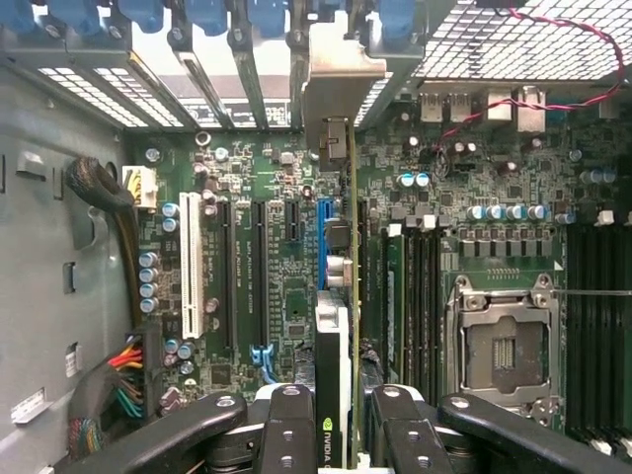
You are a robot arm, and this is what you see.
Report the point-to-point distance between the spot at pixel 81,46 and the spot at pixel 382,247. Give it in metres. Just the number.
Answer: 0.182
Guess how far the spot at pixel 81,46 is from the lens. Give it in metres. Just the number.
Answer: 0.129
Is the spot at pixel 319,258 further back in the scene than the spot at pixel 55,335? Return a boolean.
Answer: True
